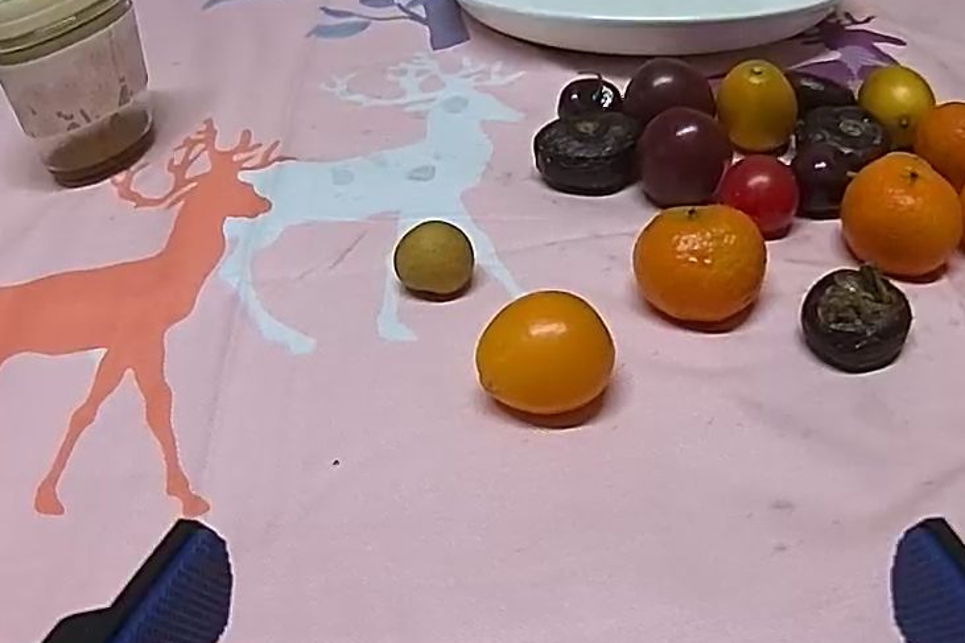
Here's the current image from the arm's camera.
> Would turning the camera to the right make the orange near column 705, row 254 drift toward the edge of the frame?
No
> If the small yellowish round fruit near column 434, row 260 is pushed straight away from the orange near column 705, row 254, which way does the small yellowish round fruit near column 434, row 260 slide in the image, left or right?
Left
